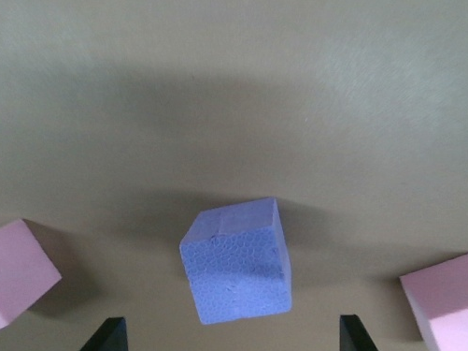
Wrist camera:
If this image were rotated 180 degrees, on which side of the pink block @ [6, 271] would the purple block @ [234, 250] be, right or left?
Left
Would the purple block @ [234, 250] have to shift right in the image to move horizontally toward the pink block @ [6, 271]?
No
